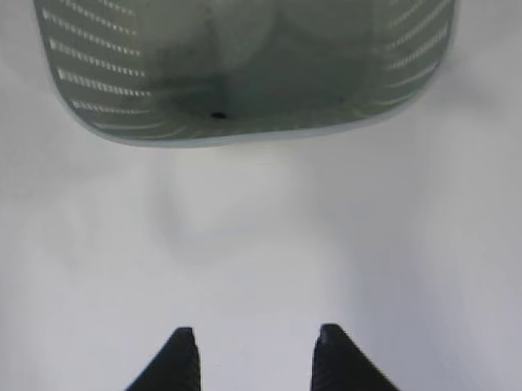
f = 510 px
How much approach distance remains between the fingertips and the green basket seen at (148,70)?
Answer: ~7.3 in
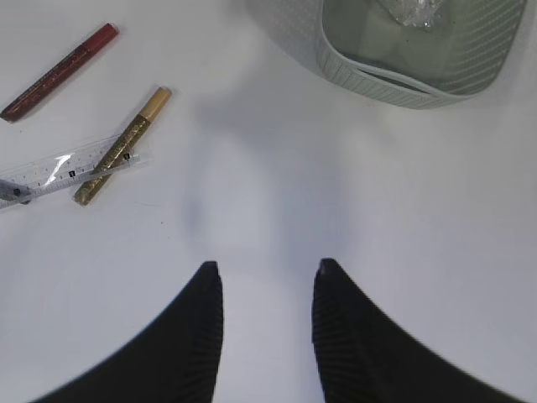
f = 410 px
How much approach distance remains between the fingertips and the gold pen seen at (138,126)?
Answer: ~10.7 in
